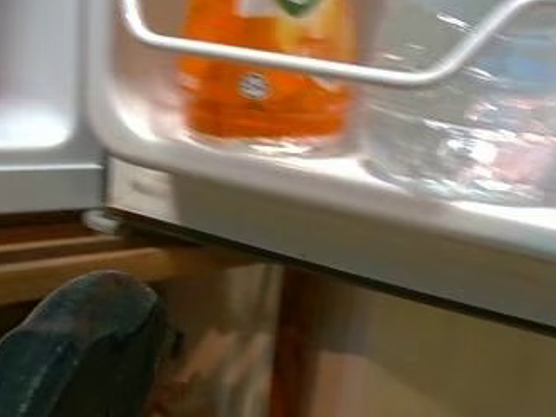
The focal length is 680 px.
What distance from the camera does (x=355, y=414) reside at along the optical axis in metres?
0.42

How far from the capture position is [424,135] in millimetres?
184

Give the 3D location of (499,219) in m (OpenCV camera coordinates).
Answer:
(0.058, 0.003, 0.173)

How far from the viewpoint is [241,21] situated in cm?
19.8

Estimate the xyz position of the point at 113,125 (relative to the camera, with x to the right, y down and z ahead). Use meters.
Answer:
(-0.055, -0.027, 0.233)

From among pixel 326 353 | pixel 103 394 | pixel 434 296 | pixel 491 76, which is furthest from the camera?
pixel 326 353

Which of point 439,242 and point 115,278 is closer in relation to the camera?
point 115,278

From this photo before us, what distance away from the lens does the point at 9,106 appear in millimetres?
386

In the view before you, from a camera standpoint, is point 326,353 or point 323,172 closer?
point 323,172

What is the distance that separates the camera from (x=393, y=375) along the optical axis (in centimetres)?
42.6

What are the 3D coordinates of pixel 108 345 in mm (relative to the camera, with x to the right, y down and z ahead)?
(-19, 15, 75)

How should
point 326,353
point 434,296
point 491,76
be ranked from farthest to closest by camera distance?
point 326,353
point 434,296
point 491,76

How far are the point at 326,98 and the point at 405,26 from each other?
0.03 m

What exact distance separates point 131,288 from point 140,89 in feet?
0.48

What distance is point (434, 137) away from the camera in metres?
0.18

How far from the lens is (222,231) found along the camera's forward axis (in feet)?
0.95

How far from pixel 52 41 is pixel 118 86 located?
5.11 inches

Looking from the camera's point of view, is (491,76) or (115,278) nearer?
(115,278)

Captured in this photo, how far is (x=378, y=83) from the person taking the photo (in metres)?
0.17

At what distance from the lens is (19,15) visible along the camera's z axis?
0.38 meters

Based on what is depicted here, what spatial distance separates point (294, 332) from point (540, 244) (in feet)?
0.87

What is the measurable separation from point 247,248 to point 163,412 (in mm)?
292

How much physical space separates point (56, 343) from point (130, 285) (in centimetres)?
2.4
